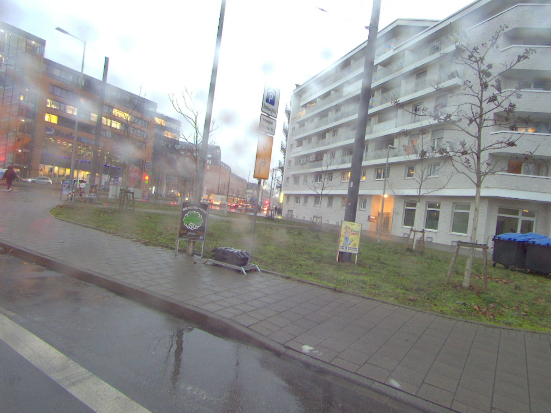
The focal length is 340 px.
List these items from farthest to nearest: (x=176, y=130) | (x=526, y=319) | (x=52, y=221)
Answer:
(x=176, y=130)
(x=52, y=221)
(x=526, y=319)

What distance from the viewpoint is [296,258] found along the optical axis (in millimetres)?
9719

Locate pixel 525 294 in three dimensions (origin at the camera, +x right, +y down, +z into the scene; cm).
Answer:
(621, 210, 806)

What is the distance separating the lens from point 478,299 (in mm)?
6774

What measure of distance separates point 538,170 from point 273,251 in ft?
78.0

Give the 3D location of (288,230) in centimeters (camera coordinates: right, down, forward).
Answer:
(84, 146, 2190)

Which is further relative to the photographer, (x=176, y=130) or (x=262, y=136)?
(x=176, y=130)

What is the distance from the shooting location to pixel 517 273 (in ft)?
41.2

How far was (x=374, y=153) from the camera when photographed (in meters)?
35.0

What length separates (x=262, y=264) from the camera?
333 inches

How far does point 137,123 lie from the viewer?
663 inches

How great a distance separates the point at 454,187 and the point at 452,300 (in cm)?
2203

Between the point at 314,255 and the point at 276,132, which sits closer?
the point at 276,132

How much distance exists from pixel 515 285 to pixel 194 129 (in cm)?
1106

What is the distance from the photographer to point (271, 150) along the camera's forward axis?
732 cm

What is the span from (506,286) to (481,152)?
4.17 metres

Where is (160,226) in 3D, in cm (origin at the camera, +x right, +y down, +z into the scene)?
(-464, 79, 1408)

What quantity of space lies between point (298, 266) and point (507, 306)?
4.59m

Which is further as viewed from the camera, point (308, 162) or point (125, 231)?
point (308, 162)

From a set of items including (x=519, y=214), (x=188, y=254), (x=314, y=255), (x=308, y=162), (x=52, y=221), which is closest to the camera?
(x=188, y=254)

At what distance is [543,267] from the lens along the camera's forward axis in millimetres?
12183

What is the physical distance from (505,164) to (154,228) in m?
23.9

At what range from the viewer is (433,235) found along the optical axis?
91.1 ft
